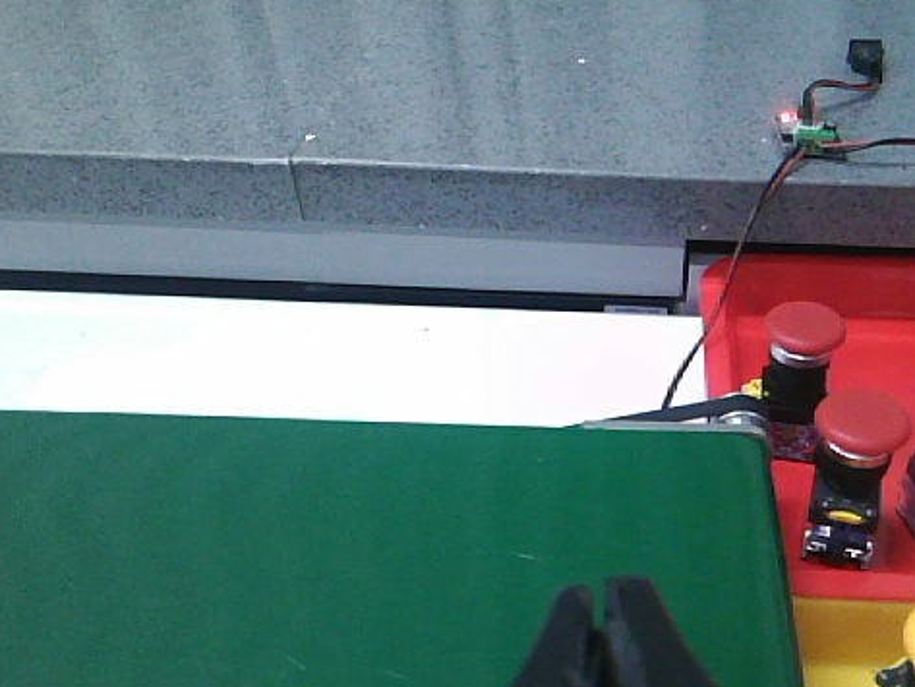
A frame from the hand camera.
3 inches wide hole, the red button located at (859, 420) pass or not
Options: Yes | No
Yes

